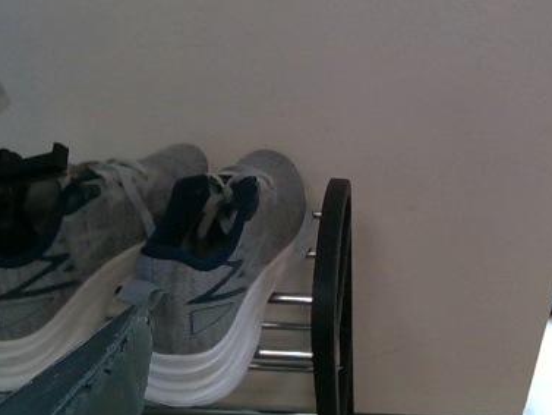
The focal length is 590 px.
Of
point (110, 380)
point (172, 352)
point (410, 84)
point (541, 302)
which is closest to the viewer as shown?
point (110, 380)

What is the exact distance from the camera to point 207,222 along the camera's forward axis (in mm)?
440

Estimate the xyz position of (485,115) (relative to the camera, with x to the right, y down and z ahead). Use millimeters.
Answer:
(200, -88, 536)

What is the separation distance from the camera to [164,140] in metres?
0.60

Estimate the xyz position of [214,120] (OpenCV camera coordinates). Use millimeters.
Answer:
(-59, -84, 579)

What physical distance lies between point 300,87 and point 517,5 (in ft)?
0.68

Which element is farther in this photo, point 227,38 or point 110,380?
point 227,38

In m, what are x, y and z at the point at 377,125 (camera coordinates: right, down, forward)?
(0.098, -0.079, 0.557)

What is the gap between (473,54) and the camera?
0.51 meters

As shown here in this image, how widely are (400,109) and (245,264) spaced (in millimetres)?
232

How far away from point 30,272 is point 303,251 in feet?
0.73

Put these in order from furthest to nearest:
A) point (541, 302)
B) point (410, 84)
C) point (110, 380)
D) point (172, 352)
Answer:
point (541, 302) > point (410, 84) > point (172, 352) > point (110, 380)

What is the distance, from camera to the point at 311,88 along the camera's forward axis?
547mm

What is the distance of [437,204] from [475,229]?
0.177 ft

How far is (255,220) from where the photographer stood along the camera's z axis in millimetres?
433

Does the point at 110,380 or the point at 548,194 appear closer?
the point at 110,380

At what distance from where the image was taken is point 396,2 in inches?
19.38

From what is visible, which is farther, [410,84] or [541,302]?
[541,302]

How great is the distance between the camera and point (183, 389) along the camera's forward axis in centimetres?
38.8

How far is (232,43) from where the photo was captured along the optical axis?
535 millimetres

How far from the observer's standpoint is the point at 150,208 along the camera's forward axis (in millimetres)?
465

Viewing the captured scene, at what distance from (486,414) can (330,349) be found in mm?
479

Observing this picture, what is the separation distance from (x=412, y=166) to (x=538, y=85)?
0.465ft
